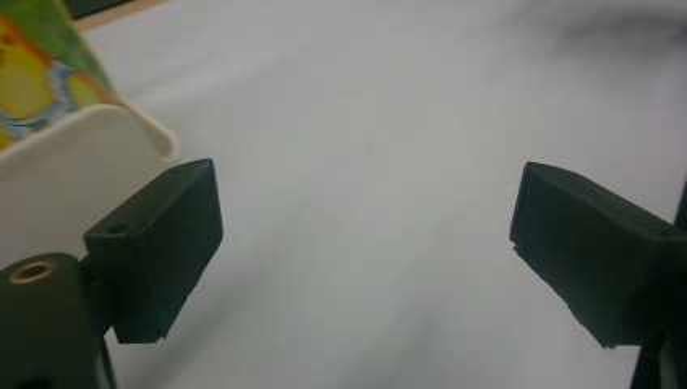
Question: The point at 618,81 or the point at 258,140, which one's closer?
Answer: The point at 258,140 is the nearer one.

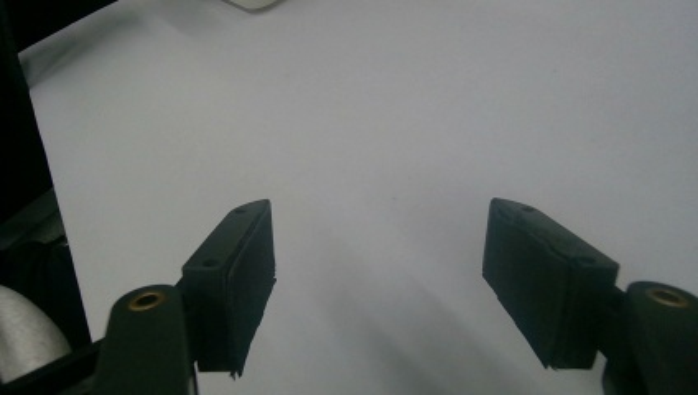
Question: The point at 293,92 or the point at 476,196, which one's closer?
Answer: The point at 476,196 is the nearer one.

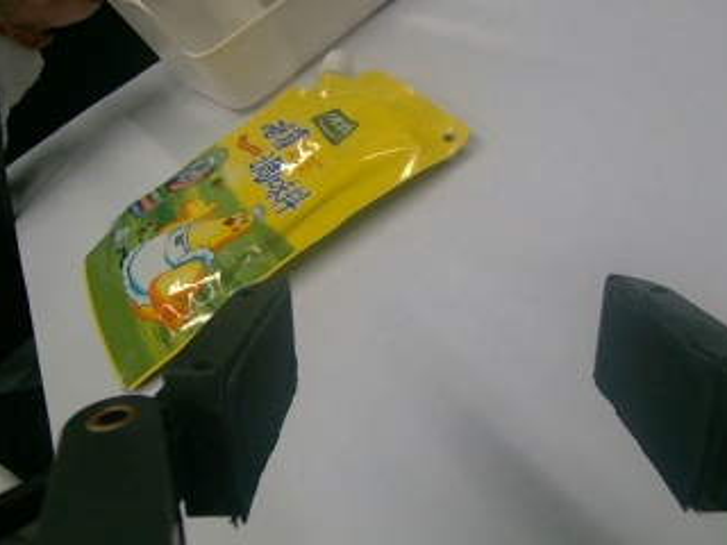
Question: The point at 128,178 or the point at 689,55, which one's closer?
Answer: The point at 689,55 is the nearer one.

